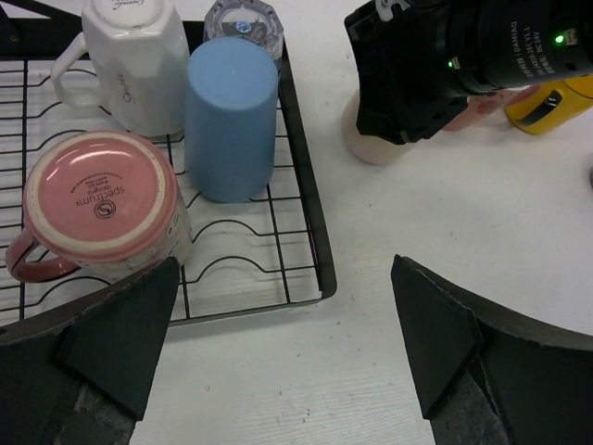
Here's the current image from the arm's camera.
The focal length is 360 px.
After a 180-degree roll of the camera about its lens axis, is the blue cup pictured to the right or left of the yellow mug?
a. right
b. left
a
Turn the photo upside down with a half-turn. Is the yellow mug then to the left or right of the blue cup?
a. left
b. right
a
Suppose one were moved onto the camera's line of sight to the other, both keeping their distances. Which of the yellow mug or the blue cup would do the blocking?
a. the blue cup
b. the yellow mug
a
